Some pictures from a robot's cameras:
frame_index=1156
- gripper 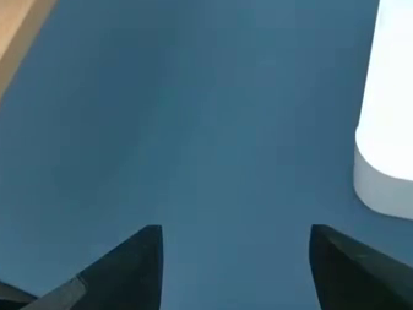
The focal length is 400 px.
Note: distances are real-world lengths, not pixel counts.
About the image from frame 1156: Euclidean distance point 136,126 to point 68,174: 7.1 cm.
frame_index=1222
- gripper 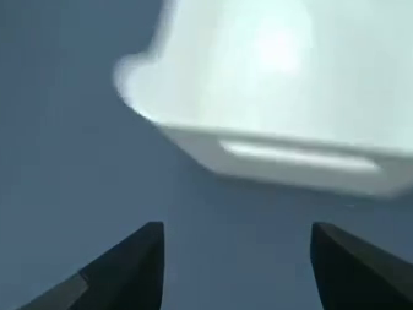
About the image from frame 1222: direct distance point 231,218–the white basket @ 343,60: 11.1 cm.
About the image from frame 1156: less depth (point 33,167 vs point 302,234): Point 302,234.
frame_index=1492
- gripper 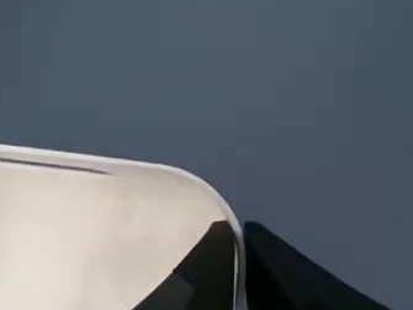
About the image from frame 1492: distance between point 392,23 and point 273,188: 11.0 cm.
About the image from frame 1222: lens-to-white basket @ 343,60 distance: 23.0 cm.
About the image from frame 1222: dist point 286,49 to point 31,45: 17.3 cm.
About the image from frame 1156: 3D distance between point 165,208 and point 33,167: 13.2 cm.
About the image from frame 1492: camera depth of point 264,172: 19.9 cm.
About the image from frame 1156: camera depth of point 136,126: 34.2 cm.
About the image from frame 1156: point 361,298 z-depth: 7.6 cm.
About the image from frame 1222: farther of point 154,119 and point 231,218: Point 231,218.
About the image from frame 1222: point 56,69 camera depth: 26.4 cm.
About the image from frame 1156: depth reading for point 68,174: 33.6 cm.
